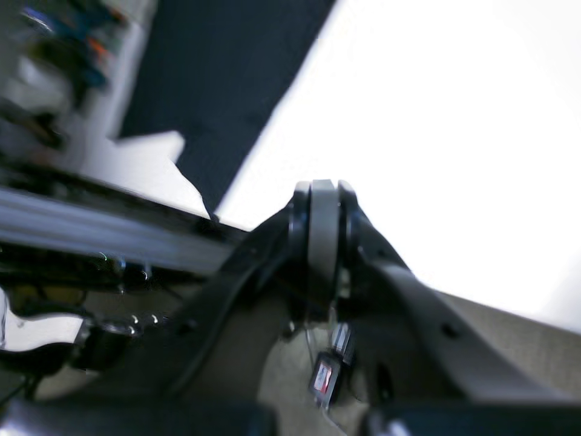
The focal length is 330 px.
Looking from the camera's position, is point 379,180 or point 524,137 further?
point 379,180

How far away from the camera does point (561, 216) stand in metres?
0.178

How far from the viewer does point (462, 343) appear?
5.7cm

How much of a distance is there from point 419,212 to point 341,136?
0.423 ft

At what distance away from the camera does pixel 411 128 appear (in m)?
0.275

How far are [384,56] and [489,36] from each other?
0.105m

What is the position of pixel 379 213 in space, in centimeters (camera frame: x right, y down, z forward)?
(7.9, -0.4, 28.7)

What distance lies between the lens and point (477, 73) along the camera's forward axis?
0.778 ft

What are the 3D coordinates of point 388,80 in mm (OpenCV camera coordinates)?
(94, -132, 308)

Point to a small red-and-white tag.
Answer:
[322, 376]

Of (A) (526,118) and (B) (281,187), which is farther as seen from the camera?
(B) (281,187)

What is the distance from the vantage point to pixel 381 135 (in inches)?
11.80

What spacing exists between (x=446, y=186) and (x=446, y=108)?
0.208 ft

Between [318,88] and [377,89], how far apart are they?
96 millimetres

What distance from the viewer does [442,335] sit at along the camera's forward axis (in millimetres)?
59

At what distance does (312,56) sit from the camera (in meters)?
0.419

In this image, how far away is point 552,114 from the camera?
0.193 m

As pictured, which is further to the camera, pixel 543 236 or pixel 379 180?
pixel 379 180
